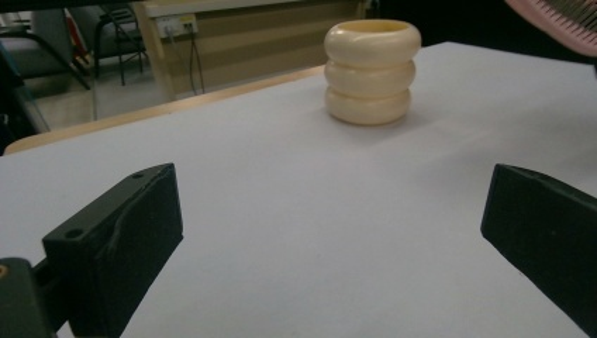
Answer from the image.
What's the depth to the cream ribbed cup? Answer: Around 0.312 m
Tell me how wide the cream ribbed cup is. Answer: Around 0.098 m
